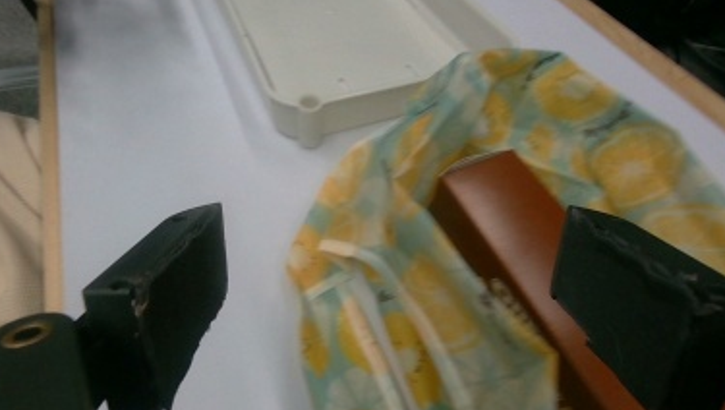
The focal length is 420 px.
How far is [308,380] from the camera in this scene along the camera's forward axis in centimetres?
20.5

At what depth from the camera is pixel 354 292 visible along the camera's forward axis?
0.23m

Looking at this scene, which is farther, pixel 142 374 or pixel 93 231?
pixel 93 231

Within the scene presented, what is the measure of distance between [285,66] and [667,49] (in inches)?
69.97

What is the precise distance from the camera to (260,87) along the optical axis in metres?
0.32

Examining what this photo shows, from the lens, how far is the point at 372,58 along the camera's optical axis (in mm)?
369

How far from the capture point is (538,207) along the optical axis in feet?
0.71

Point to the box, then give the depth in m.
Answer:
[519, 258], 0.199 m

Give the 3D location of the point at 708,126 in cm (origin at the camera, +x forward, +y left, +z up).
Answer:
(36.8, -29.5, 6.7)

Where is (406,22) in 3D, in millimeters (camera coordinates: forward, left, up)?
(410, -43, 177)

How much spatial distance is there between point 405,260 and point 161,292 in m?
0.17

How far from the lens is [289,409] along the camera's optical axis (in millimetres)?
199

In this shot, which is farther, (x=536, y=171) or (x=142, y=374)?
(x=536, y=171)

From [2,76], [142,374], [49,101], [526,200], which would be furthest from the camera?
[2,76]

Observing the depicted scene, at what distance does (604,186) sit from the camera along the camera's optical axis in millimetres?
255

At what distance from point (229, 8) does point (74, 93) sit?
0.454 ft

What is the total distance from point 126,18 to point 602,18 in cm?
51.0

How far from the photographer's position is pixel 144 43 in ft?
1.16
